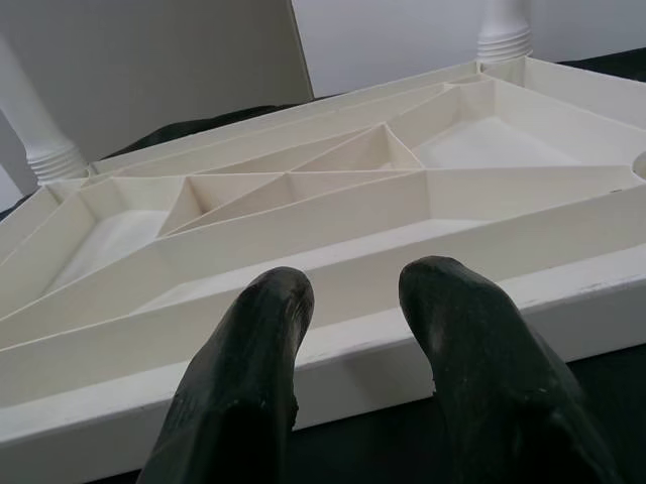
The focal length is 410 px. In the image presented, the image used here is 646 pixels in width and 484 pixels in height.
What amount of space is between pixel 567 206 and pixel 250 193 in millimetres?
148

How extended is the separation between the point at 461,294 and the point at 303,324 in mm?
34

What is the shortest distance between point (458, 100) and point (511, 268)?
19.6 centimetres

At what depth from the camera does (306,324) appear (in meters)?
0.09

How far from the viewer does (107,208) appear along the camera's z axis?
0.31m

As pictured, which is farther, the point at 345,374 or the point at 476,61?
the point at 476,61

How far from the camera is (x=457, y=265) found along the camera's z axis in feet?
0.29

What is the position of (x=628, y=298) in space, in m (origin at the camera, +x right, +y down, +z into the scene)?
(0.090, 0.018, 0.119)

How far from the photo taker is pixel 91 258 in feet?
0.83

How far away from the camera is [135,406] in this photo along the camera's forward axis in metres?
0.13

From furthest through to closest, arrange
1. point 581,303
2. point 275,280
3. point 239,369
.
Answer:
point 581,303, point 275,280, point 239,369

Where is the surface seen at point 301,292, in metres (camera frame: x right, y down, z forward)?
(-0.005, 0.012, 0.088)

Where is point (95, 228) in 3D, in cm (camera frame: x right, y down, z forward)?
(-16.5, -0.6, 29.6)

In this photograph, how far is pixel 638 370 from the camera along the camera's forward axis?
11.8 centimetres

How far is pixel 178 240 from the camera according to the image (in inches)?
7.57

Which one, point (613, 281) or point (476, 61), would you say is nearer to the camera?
point (613, 281)

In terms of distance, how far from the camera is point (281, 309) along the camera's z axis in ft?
0.25

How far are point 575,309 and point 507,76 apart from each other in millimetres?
264

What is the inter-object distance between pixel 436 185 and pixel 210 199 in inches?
5.52

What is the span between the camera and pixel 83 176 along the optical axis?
32.7cm

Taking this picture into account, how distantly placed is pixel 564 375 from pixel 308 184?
173mm

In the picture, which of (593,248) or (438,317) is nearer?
(438,317)

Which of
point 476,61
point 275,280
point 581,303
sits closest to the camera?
point 275,280
